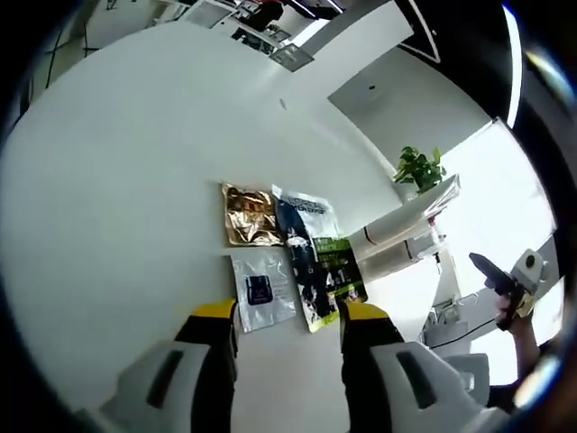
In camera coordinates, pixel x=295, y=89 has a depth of 564 millimetres.
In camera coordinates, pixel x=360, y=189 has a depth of 442 millimetres.
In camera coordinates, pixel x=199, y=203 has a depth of 146 millimetres.
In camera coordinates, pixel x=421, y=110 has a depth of 2049 millimetres.
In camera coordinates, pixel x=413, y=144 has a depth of 2179 millimetres.
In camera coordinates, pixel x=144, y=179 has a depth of 118 millimetres.
